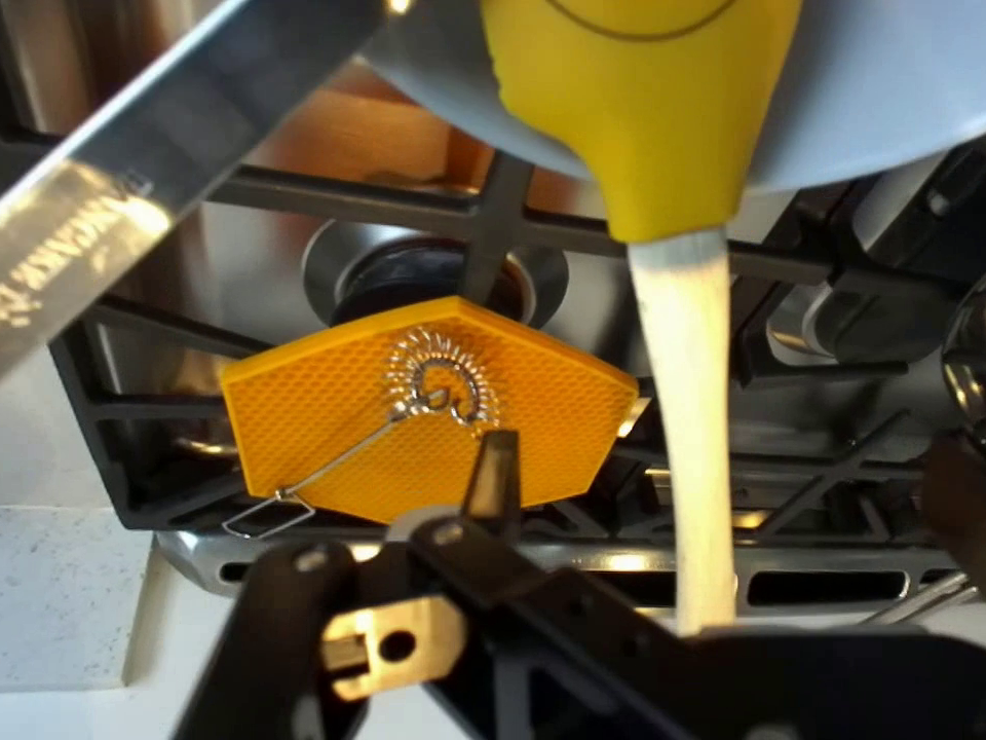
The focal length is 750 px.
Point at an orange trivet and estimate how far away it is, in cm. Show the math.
Pixel: (344, 443)
Edge pixels: (232, 431), (636, 385)
Apparent span = √((636 − 232)² + (431 − 385)²) = 407 px
Physical span ≈ 16.7 cm
Distance from the camera = focal length × physical span ÷ apparent span = 750 × 16.7 ÷ 407 = 30.8 cm
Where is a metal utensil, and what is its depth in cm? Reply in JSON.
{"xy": [99, 226], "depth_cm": 13.4}
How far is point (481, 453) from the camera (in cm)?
14.4
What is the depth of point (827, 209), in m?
0.291
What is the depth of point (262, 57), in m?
0.128
